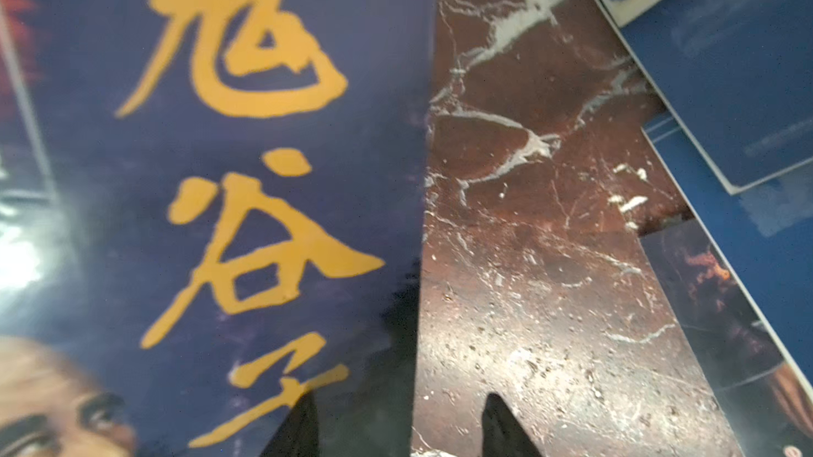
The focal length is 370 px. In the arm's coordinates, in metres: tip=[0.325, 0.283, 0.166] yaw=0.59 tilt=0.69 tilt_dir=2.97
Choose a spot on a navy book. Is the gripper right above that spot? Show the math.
Navy book: at (786, 52)
Spot straight below the gripper: (413, 398)
Error right in the image ≈ 0.103 m
Error up in the image ≈ 0.104 m
Image right, in the arm's axes = (cos(yaw), sin(yaw)) = (cos(0.59), sin(0.59)) = (0.831, 0.556)
Image up, in the arm's axes = (-sin(yaw), cos(yaw)) = (-0.556, 0.831)
Move = error right × image right + error up × image up = 0.103 × (0.831, 0.556) + 0.104 × (-0.556, 0.831) = (0.028, 0.144) m
Target = tip + move = (0.325, 0.283) + (0.028, 0.144) = (0.353, 0.427) m
Length of the move = √(0.028² + 0.144²) = 0.147 m
Lined up (within 0.02 m)? 0.147 ≥ 0.02, so no
